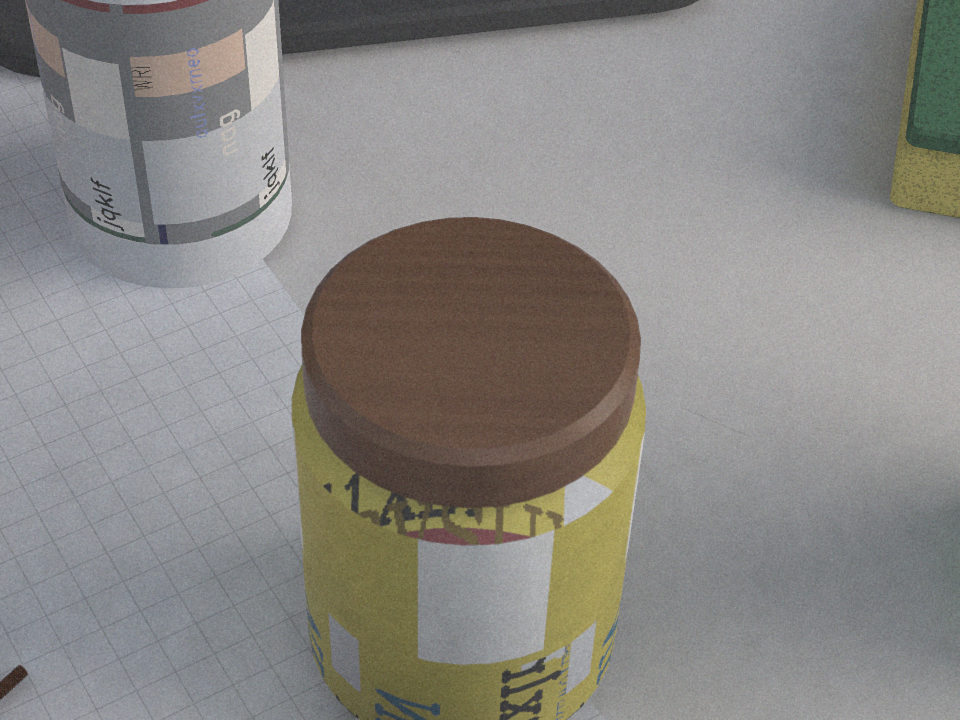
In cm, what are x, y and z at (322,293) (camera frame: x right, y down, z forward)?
(-2.7, -1.2, 31.7)

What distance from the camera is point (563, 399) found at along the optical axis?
302 millimetres

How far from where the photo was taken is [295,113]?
0.50 meters

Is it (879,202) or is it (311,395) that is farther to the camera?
(879,202)

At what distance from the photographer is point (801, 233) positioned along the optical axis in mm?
470

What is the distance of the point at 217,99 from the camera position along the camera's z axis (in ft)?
1.34

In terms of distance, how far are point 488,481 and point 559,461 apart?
12 millimetres

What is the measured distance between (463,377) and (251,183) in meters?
0.15

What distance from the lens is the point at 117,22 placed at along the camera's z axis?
0.39 metres

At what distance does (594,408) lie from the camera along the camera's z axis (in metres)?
0.30

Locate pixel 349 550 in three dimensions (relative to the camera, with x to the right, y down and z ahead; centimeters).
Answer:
(-2.3, 3.3, 32.0)

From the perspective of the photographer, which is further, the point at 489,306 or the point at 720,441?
the point at 720,441

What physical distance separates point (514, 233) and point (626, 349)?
0.110ft

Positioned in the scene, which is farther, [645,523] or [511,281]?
[645,523]

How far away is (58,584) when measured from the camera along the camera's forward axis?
38.8cm

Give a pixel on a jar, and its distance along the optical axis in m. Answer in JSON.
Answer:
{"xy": [466, 471], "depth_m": 0.295}

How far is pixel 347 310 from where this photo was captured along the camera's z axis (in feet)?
1.03

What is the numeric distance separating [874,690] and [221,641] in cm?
13.6
